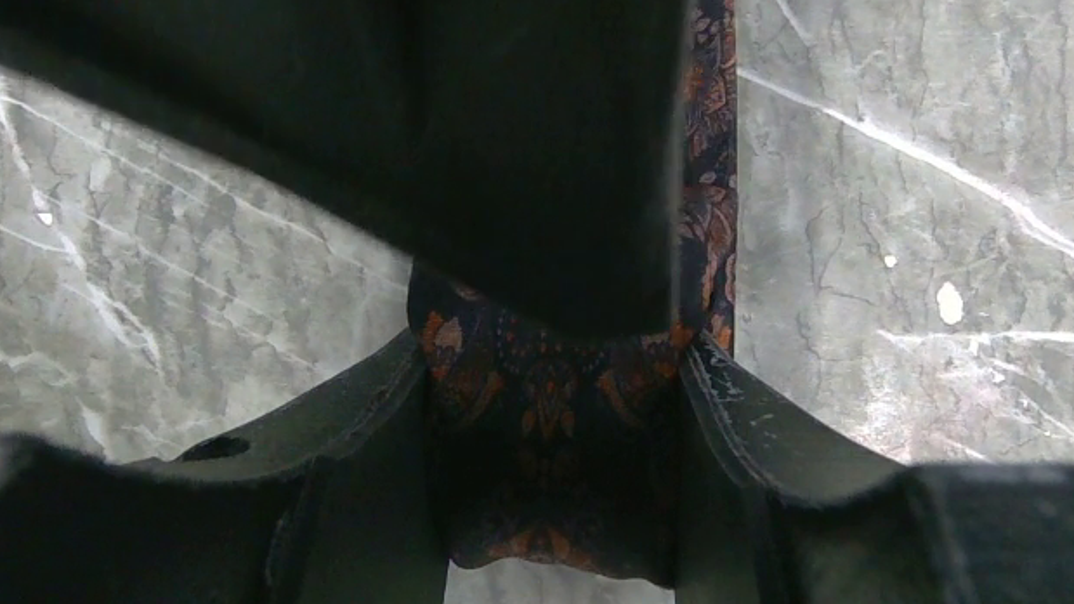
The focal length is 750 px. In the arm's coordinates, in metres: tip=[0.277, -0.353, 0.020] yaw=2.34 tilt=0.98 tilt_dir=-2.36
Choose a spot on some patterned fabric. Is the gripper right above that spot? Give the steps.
Patterned fabric: at (552, 408)
Where the gripper would land: (567, 314)
Gap right in the image ≈ -0.001 m
Gap up in the image ≈ -0.014 m
Image right, in the arm's axes = (cos(yaw), sin(yaw)) = (cos(2.34), sin(2.34)) = (-0.696, 0.718)
Image up, in the arm's axes = (-sin(yaw), cos(yaw)) = (-0.718, -0.696)
Move = gap right · image right + gap up · image up = -0.001 · (-0.696, 0.718) + (-0.014) · (-0.718, -0.696) = (0.011, 0.009) m
Target = tip + move = (0.277, -0.353) + (0.011, 0.009) = (0.288, -0.344) m
Length of the move = √(0.011² + 0.009²) = 0.014 m
Lined up (within 0.02 m)? 0.014 < 0.02, so yes
